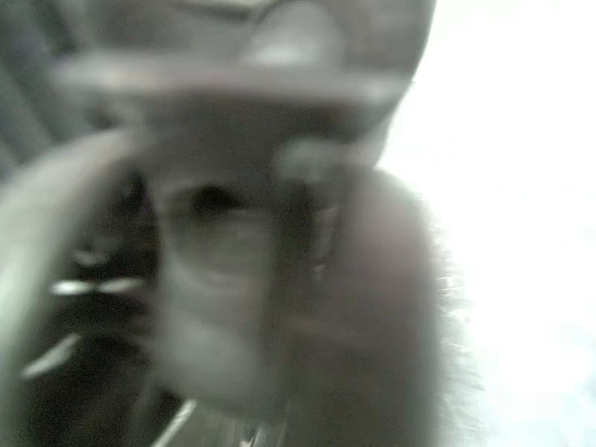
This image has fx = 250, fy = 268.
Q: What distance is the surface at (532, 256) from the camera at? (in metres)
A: 0.290
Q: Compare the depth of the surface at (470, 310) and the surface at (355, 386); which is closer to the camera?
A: surface at (355, 386)
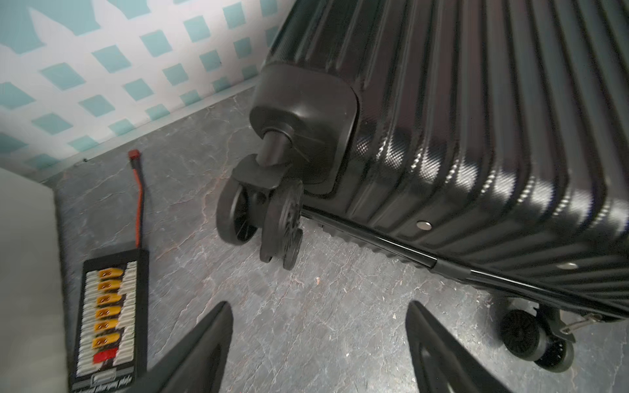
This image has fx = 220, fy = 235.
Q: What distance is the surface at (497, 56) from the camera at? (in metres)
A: 0.148
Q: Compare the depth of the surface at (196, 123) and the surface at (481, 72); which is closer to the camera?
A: surface at (481, 72)
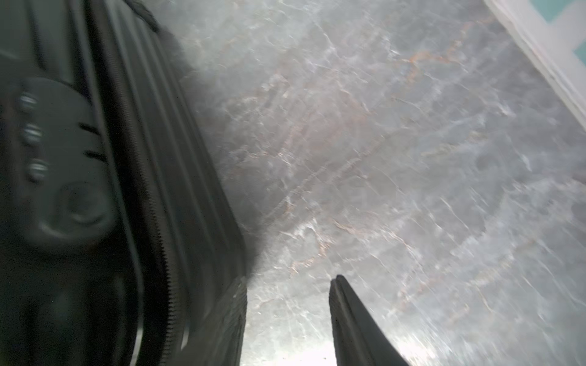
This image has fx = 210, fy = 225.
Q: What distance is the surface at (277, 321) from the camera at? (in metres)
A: 0.188
